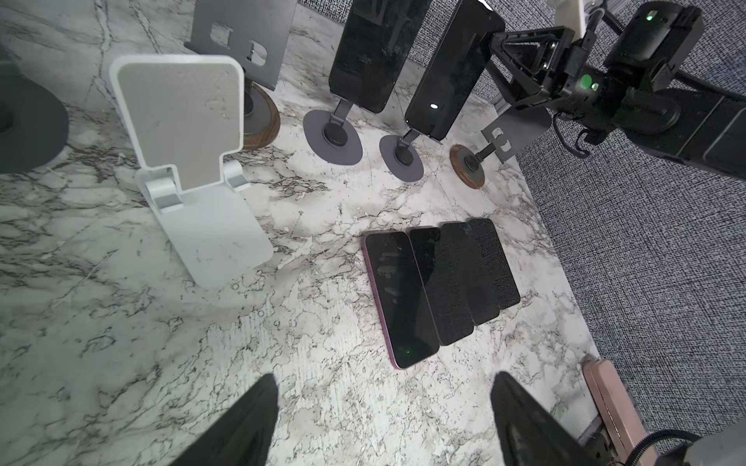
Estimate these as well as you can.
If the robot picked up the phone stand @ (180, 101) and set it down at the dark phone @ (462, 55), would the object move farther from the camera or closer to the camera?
farther
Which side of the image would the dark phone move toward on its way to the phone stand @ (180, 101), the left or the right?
left
